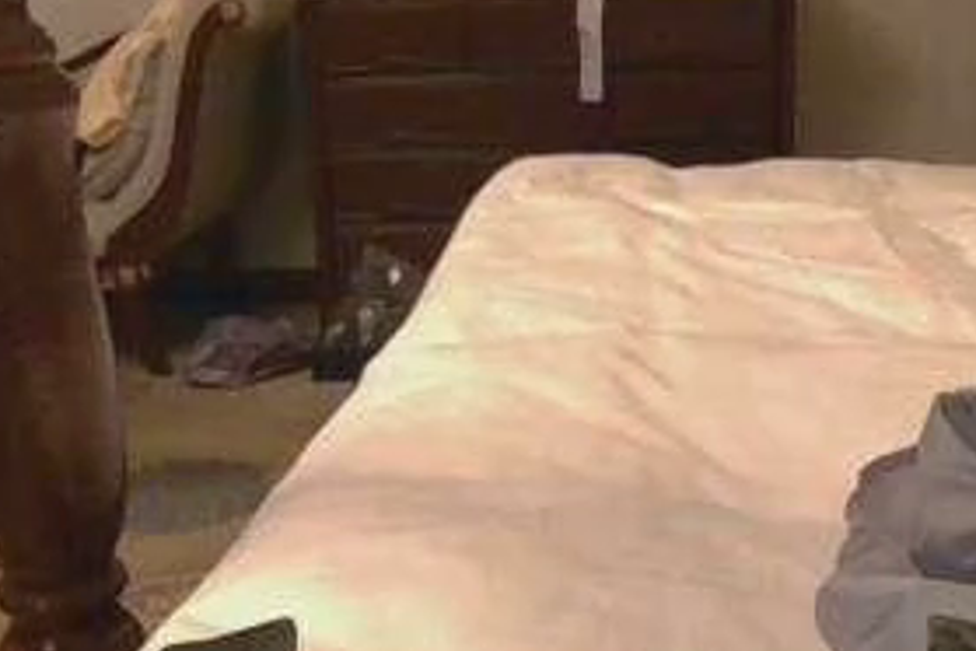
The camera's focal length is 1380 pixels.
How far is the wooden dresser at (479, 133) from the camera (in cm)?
332.6
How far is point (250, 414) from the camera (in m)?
2.927
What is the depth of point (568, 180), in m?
1.731
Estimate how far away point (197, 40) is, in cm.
305.7
